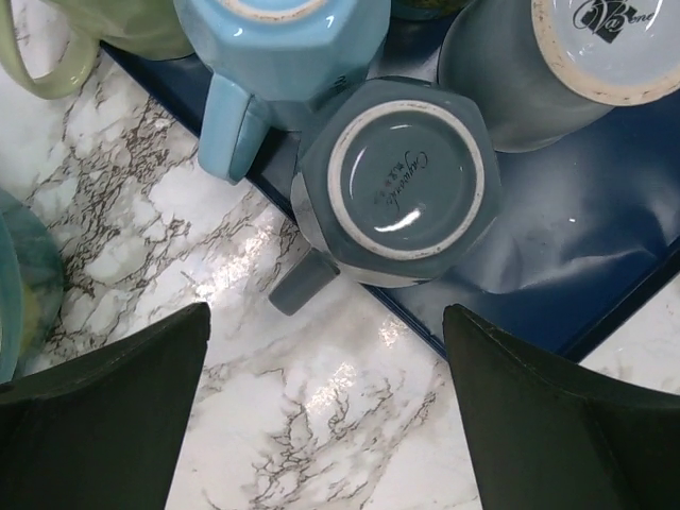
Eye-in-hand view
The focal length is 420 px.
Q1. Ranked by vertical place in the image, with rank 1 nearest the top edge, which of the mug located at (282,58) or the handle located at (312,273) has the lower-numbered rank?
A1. the mug

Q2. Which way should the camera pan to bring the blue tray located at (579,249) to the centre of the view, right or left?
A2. right

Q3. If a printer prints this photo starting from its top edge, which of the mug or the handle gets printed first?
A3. the mug

